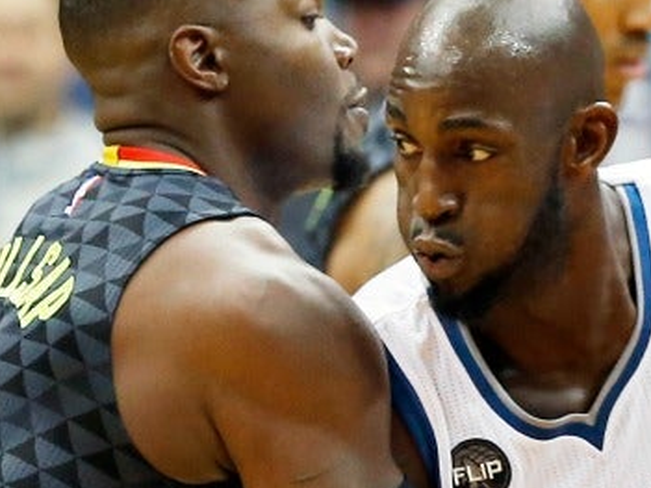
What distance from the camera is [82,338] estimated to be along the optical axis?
7361 mm

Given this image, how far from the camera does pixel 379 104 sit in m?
12.8

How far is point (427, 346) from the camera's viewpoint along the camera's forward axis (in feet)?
26.0

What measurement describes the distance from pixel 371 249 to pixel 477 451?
74.7 inches

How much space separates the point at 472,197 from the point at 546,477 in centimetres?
65

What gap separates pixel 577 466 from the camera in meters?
7.89

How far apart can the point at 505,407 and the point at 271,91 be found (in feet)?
2.14

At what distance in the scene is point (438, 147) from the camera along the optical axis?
7417mm

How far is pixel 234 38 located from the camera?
7.90 meters

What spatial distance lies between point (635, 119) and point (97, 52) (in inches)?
319

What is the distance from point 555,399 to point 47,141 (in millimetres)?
8820

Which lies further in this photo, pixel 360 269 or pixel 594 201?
pixel 360 269

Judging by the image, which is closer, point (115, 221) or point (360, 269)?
point (115, 221)

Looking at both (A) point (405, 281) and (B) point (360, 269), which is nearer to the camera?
(A) point (405, 281)

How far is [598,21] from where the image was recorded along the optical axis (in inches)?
397

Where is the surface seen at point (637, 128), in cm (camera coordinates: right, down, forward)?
(103, -38, 1584)

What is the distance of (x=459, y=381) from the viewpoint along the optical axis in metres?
7.90

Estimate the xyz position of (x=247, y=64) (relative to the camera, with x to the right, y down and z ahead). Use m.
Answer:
(-0.13, -0.30, 7.92)

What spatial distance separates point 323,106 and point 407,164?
569 mm

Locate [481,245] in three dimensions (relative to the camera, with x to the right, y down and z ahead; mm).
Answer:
(243, 3, 7504)

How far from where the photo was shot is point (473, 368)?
7.93 meters
